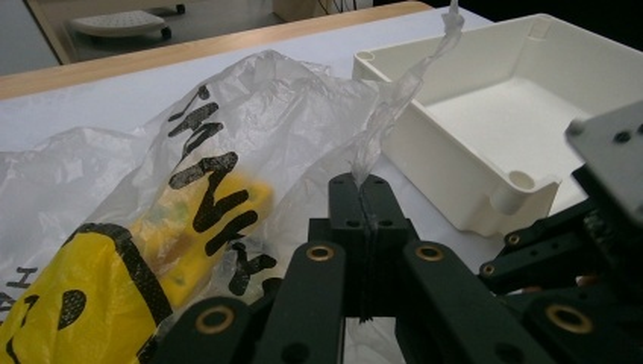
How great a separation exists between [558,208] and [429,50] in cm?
19.5

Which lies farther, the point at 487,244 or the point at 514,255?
the point at 487,244

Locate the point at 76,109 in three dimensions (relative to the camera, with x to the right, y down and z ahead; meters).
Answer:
(-0.261, -0.077, 0.348)

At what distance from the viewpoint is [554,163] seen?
33.3 centimetres

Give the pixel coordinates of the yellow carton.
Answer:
(228, 211)

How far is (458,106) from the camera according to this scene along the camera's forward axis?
1.284 ft

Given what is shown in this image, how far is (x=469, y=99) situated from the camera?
405 millimetres

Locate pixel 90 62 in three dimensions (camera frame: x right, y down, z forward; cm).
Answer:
(-31.3, -16.1, 44.1)

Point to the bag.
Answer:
(250, 97)

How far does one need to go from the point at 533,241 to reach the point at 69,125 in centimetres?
40.8

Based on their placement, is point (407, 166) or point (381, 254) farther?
point (407, 166)

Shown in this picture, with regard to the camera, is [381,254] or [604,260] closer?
[381,254]

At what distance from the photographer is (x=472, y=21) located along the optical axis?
0.582m

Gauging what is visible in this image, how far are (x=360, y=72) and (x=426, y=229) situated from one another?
150 mm

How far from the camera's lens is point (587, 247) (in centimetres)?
14.7

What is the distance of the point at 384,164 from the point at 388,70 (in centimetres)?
9.6

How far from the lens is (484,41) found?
378 mm

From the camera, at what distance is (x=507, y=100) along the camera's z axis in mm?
407

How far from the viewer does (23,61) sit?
1116 millimetres
